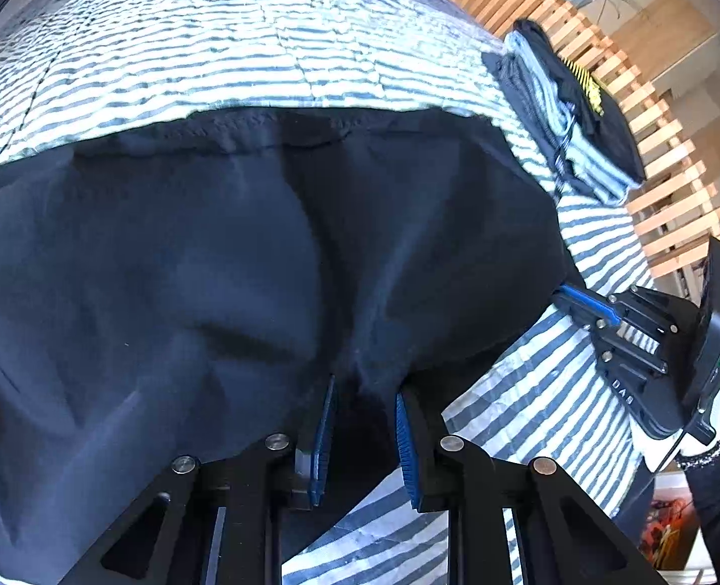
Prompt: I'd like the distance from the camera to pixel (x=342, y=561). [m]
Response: 0.132 m.

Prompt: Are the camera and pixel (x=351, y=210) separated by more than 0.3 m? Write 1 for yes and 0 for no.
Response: 0

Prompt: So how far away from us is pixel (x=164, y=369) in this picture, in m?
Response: 0.115 m.

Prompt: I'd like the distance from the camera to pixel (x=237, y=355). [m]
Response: 0.129 m.

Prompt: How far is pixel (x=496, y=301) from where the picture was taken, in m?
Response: 0.178 m.

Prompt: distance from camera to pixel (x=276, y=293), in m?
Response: 0.140 m.

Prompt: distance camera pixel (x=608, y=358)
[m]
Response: 0.255 m.

